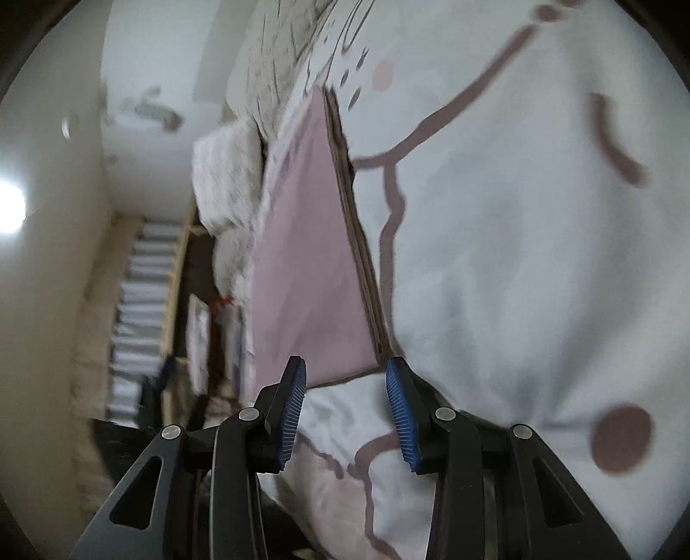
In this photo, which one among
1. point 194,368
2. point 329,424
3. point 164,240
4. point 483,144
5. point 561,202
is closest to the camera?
point 561,202

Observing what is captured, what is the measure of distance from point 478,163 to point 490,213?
18 mm

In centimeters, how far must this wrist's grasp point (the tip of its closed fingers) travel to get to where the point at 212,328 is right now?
68.0

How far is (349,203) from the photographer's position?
16.4 cm

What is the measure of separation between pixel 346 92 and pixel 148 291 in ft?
4.926

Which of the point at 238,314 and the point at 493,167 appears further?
the point at 238,314

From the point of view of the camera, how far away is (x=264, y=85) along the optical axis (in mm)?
549

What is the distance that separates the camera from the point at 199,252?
1143mm

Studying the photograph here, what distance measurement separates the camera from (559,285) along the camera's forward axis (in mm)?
47

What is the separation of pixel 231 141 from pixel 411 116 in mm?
794

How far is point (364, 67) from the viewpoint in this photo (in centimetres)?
16.2

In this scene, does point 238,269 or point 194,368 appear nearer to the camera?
point 194,368

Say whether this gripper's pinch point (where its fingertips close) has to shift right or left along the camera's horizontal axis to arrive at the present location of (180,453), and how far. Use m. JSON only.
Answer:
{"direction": "left", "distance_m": 0.047}

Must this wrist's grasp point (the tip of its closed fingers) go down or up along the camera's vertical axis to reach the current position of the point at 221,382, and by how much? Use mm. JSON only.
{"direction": "down", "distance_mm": 199}

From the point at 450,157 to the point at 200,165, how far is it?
95.3cm

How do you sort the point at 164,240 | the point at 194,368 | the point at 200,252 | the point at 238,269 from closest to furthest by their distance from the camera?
the point at 194,368 < the point at 238,269 < the point at 200,252 < the point at 164,240

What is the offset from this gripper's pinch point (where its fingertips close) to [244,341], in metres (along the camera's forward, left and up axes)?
(0.581, 0.296, -0.094)

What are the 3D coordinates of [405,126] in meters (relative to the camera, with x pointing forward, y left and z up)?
(0.109, -0.028, 0.082)

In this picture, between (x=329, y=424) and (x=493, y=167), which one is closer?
(x=493, y=167)

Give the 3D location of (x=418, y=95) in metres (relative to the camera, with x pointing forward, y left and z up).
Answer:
(0.098, -0.034, 0.096)

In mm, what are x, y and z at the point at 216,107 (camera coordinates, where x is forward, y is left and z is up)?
(913, 625, 893)

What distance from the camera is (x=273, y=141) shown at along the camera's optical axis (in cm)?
67.0

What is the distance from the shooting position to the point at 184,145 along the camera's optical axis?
1037 mm

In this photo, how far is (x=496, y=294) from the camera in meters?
0.064

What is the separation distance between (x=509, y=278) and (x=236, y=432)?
0.087 meters

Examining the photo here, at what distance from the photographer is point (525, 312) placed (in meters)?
0.055
